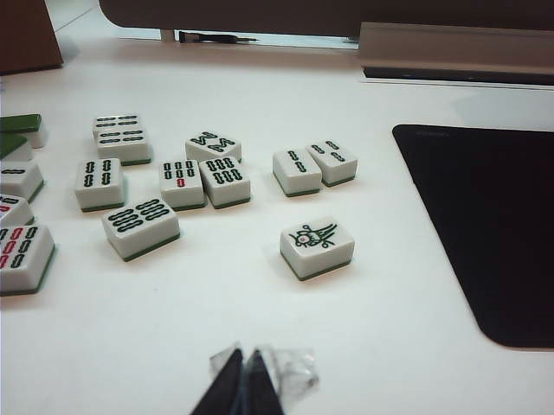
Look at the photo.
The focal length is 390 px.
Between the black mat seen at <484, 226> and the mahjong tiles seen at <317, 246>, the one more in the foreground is the mahjong tiles.
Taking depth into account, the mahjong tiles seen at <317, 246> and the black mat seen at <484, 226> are 151 millimetres apart.
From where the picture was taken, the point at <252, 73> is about 577 millimetres away.
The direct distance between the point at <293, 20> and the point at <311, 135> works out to 318 millimetres.
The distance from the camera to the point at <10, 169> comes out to 320 millimetres.
